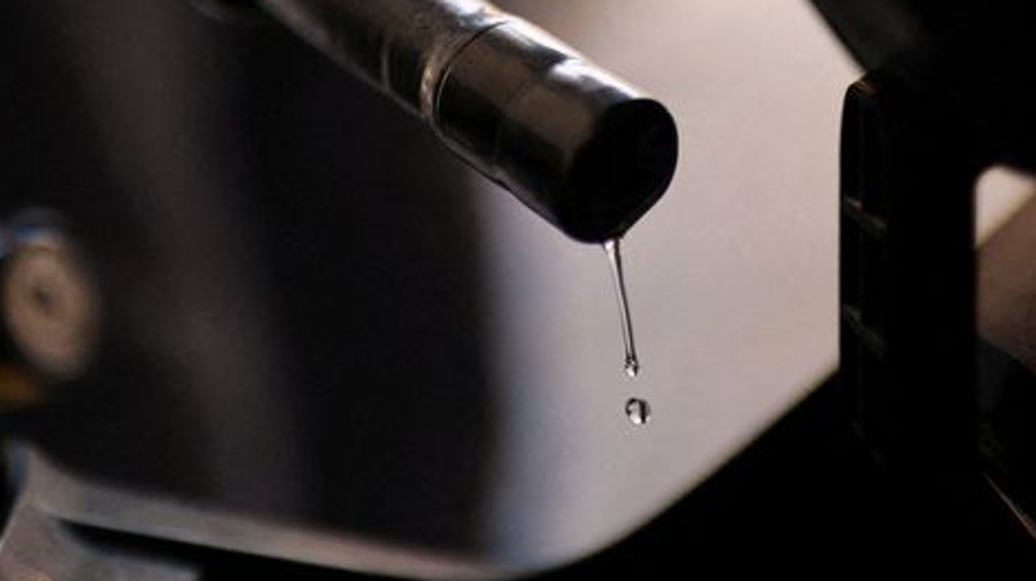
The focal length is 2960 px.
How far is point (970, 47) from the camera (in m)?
0.394
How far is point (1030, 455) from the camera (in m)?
0.427
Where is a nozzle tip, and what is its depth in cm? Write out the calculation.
Location: (557, 131)
Edge pixels: (451, 65), (662, 196)
Span in the image = √((662 − 451)² + (196 − 65)²) = 248 px
Actual span ≈ 3.5 cm
Distance = focal length × actual span ÷ span in the image = 2960 × 3.5 ÷ 248 = 41.8 cm
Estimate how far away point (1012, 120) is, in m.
0.399
